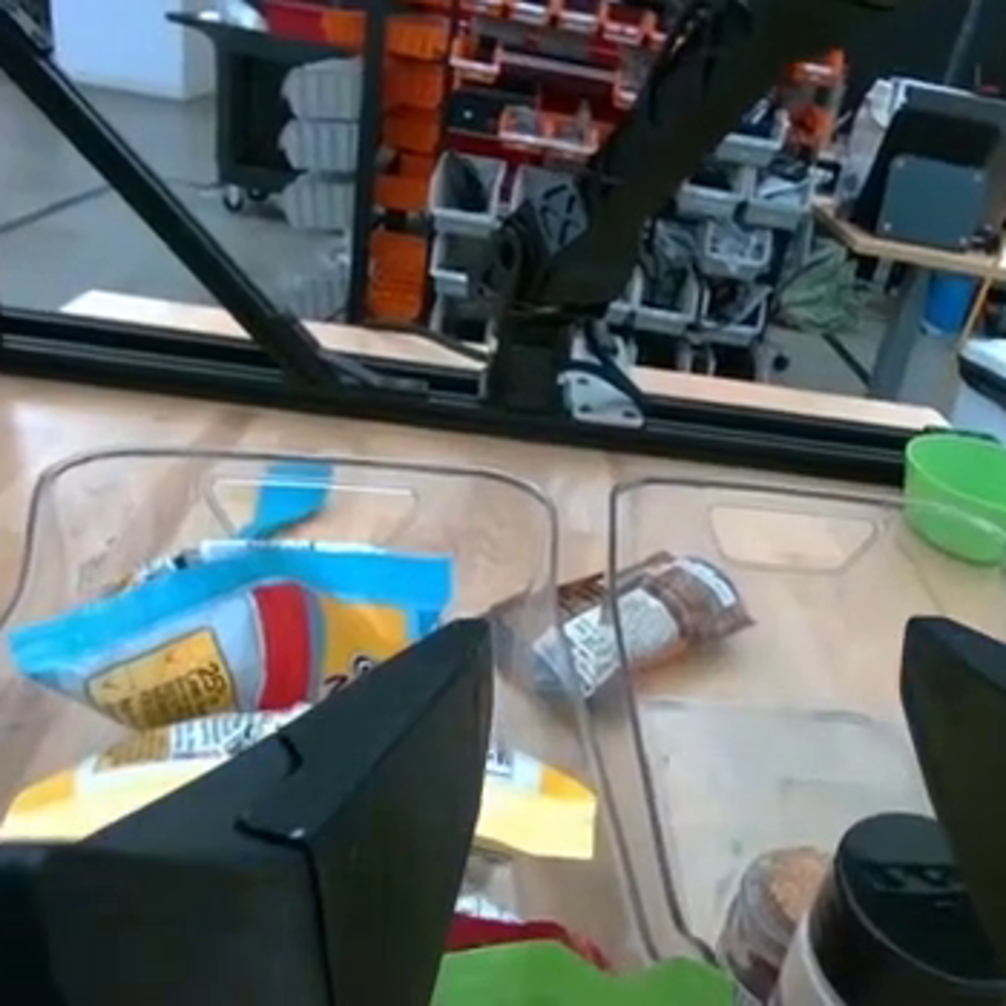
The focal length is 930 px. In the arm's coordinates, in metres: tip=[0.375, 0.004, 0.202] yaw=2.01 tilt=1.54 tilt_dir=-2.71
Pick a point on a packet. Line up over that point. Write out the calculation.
Packet: at (240, 630)
Where the gripper would land: below the image
Offset right in the image ≈ -0.101 m
Offset up in the image ≈ 0.133 m
Image right, in the arm's axes = (cos(yaw), sin(yaw)) = (cos(2.01), sin(2.01)) = (-0.425, 0.905)
Image up, in the arm's axes = (-sin(yaw), cos(yaw)) = (-0.905, -0.425)
Move = offset right × image right + offset up × image up = -0.101 × (-0.425, 0.905) + 0.133 × (-0.905, -0.425) = (-0.077, -0.148) m
New position = tip + move = (0.375, 0.004) + (-0.077, -0.148) = (0.298, -0.144) m
Distance to move = √((-0.077)² + (-0.148)²) = 0.167 m
Already lined up (within 0.02 m)? 0.167 ≥ 0.02, so no
